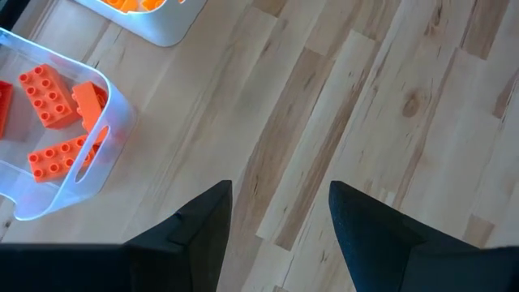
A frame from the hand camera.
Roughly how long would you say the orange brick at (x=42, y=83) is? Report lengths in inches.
About 2.6 in.

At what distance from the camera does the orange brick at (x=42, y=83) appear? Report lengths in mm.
The camera is 271 mm from the orange brick at (x=42, y=83).

